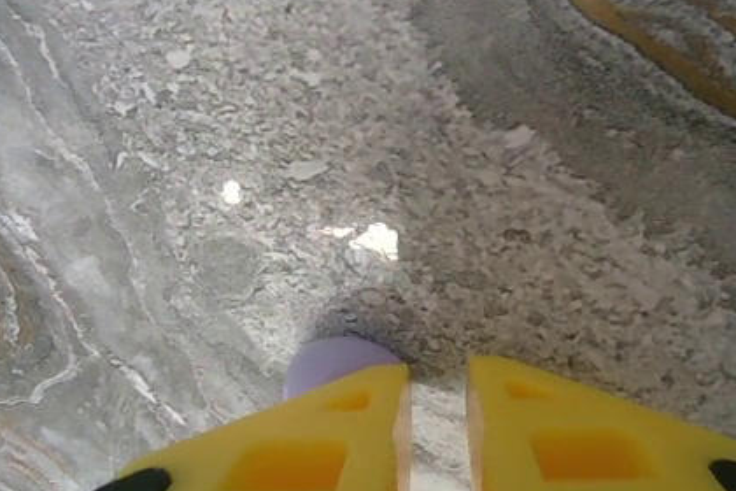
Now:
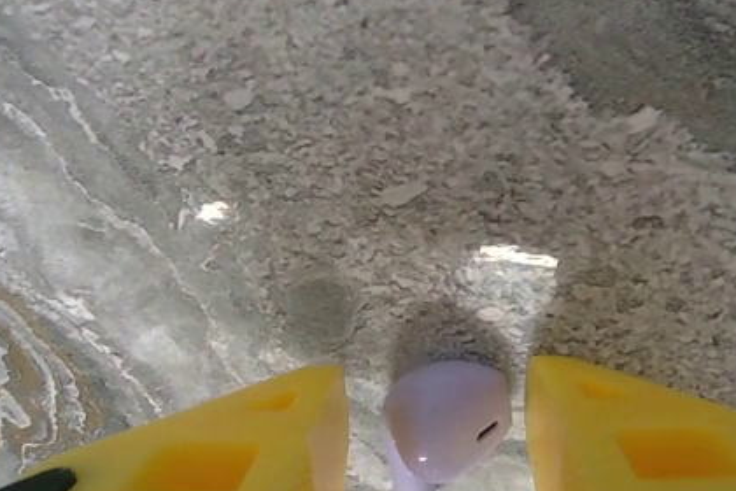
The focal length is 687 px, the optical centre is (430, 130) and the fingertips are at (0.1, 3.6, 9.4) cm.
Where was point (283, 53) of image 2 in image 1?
[218, 24]
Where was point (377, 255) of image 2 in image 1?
[280, 223]
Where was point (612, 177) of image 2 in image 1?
[488, 187]
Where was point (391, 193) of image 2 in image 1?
[297, 168]
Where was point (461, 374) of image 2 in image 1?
[355, 353]
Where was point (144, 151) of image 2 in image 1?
[96, 93]
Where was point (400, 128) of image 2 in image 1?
[309, 109]
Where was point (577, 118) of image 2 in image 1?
[461, 125]
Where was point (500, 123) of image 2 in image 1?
[394, 119]
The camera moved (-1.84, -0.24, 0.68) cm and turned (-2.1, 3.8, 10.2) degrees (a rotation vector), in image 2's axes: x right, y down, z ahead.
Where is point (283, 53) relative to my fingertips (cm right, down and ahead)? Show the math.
In image 1: (218, 24)
Lens distortion: small
Without the rotation = (218, 24) rotated by (2.1, -3.8, -10.2) degrees = (148, 40)
Disparity in x = 148 - 283 = -135 px
Pixels from centre = 148 - 430 = -282 px
Depth = (focal length · move right - pixels from centre · move ahead) / disparity = (687 · (-1.84) - (-282) · 0.68) / (-135) = (-1264.08 - (-191.76)) / (-135) = -1072.32 / (-135) = 7.9 cm
Right of the camera = (x - centre x) · depth / focal length = (283 - 430) · 7.9 / 687 = -1.7 cm
Down from the camera = (y - centre y) · depth / focal length = (53 - 130) · 7.9 / 687 = -0.9 cm
From the fingertips = (right, down, depth) - fingertips = (-1.7, -0.9, 7.9) - (0.1, 3.6, 9.4) = (-1.8, -4.5, -1.5) cm
Between the fingers? no
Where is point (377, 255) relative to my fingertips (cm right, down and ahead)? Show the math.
In image 1: (280, 223)
Lens distortion: small
Without the rotation = (280, 223) rotated by (2.1, -3.8, -10.2) degrees = (250, 228)
Disparity in x = 250 - 377 = -127 px
Pixels from centre = 250 - 430 = -180 px
Depth = (focal length · move right - pixels from centre · move ahead) / disparity = (687 · (-1.84) - (-180) · 0.68) / (-127) = (-1264.08 - (-122.4)) / (-127) = -1141.68 / (-127) = 9.0 cm
Right of the camera = (x - centre x) · depth / focal length = (377 - 430) · 9.0 / 687 = -0.7 cm
Down from the camera = (y - centre y) · depth / focal length = (255 - 130) · 9.0 / 687 = 1.6 cm
From the fingertips = (right, down, depth) - fingertips = (-0.7, 1.6, 9.0) - (0.1, 3.6, 9.4) = (-0.8, -2.0, -0.4) cm
Between the fingers? no
